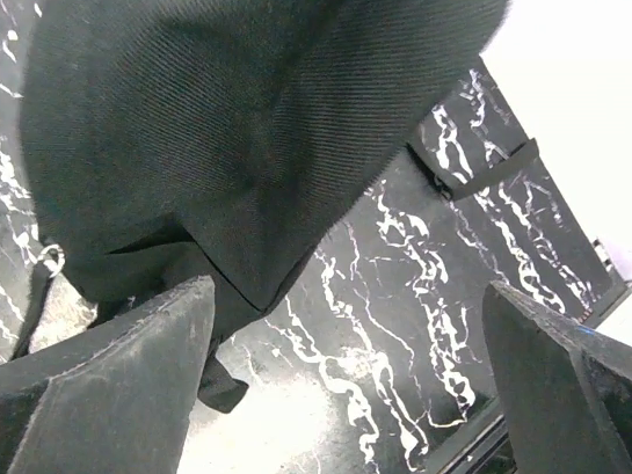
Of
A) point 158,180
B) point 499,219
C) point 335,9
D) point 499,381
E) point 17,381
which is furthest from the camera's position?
point 499,219

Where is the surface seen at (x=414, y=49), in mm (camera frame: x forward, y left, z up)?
(106, -21, 41)

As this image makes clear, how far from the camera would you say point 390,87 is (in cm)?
11.4

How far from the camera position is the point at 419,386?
19.07 inches

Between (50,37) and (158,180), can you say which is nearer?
(50,37)

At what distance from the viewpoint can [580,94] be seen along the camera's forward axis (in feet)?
1.893

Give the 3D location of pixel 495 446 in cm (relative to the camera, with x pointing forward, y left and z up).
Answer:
(49.3, -18.2, -21.2)

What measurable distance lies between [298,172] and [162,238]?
92 millimetres

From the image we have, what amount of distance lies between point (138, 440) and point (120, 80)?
0.267ft

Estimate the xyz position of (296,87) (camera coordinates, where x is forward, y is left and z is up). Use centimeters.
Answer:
(12.7, 0.5, 3.8)

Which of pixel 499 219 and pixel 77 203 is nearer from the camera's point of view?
pixel 77 203

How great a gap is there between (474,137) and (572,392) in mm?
540

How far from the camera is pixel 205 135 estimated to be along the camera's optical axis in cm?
14.2

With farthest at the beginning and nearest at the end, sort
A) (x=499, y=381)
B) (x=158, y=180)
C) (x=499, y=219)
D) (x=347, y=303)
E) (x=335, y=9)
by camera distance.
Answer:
(x=499, y=219), (x=347, y=303), (x=158, y=180), (x=499, y=381), (x=335, y=9)

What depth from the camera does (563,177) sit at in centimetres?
61.6

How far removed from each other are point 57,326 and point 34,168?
28.4cm

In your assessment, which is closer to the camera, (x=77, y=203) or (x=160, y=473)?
(x=160, y=473)

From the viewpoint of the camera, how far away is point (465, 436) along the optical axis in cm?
48.8

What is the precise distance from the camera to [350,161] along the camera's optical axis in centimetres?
13.3

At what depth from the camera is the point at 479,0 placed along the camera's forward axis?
99 millimetres

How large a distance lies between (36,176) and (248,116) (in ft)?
0.220

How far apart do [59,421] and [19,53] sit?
453mm

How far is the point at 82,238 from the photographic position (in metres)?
0.186
